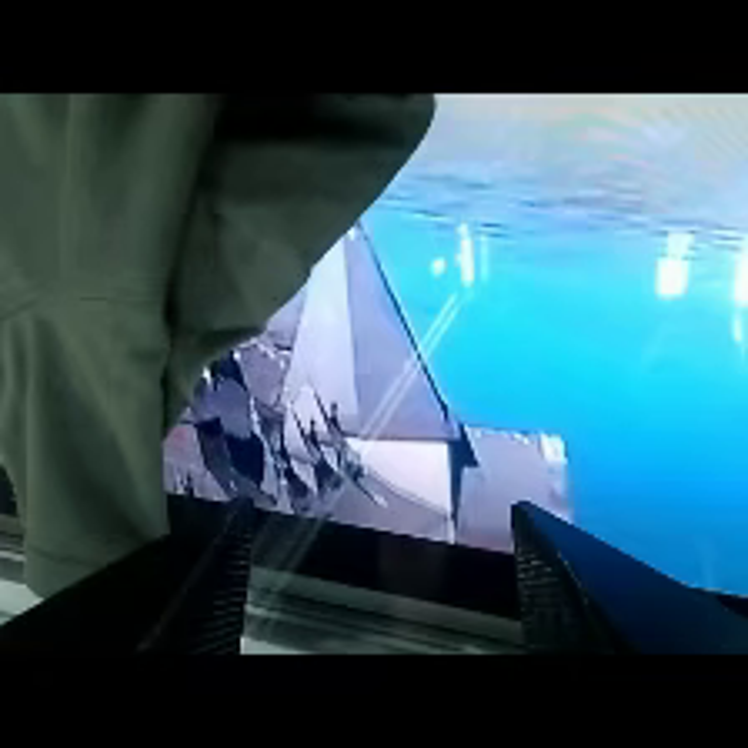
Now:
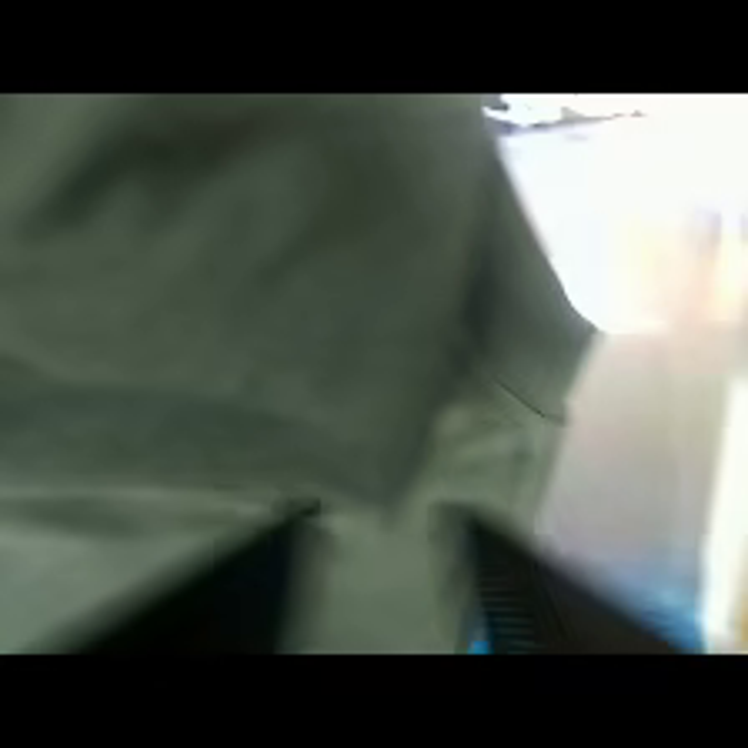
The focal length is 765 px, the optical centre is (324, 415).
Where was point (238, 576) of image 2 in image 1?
on the gripper
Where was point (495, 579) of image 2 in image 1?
on the gripper
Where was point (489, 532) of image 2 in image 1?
on the gripper
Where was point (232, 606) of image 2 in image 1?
on the gripper
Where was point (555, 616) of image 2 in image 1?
on the gripper
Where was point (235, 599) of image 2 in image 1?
on the gripper
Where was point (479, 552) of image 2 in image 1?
on the gripper
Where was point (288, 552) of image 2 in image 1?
on the gripper
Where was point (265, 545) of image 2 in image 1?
on the gripper
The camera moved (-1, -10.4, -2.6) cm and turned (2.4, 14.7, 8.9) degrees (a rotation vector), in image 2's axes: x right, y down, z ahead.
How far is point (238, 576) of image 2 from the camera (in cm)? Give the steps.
Match in image 1: it moves with the camera, so can't triangulate
Estimated depth ≈ 12.7 cm
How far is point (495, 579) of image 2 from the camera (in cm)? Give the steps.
Match in image 1: it moves with the camera, so can't triangulate
Estimated depth ≈ 13.7 cm
